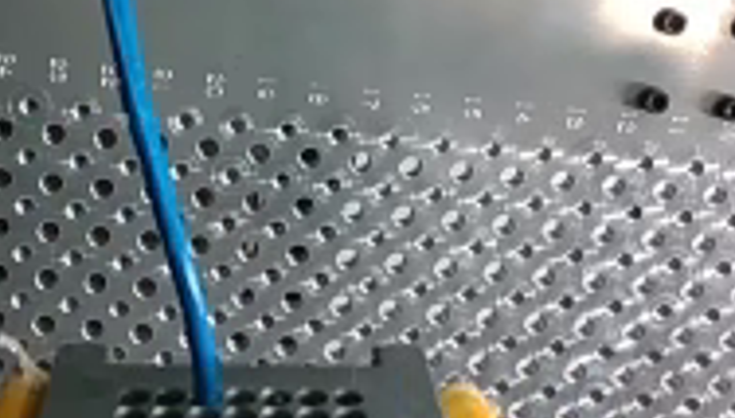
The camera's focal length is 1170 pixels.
**Question:** Report the depth value at the spot at pixel x=99, y=87. No need to be exact.
**Answer:** ~42cm

**Question:** Are the camera and the spot at pixel x=439, y=72 separated by more than 100cm?
**Answer:** nope

**Question:** What's the camera's distance to the spot at pixel x=185, y=177? No need to be exact.
**Answer:** ~43cm

**Question:** what depth is the spot at pixel x=455, y=138 at
No need to be exact.
**Answer:** ~44cm

